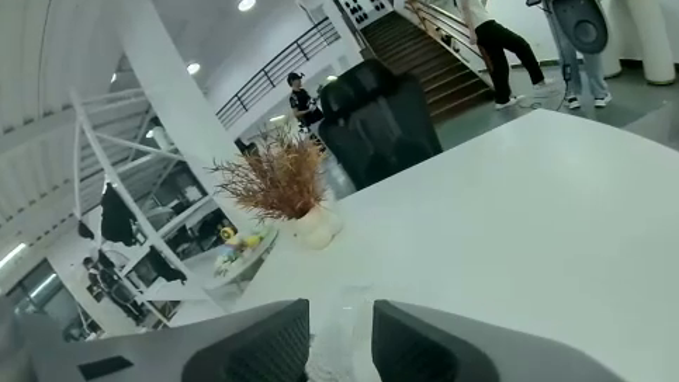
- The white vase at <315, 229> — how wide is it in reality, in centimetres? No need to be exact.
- about 9 centimetres
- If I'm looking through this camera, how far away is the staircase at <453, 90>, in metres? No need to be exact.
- about 2.39 metres
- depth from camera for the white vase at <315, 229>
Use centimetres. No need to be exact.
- about 41 centimetres
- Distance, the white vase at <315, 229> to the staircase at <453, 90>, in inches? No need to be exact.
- about 111 inches
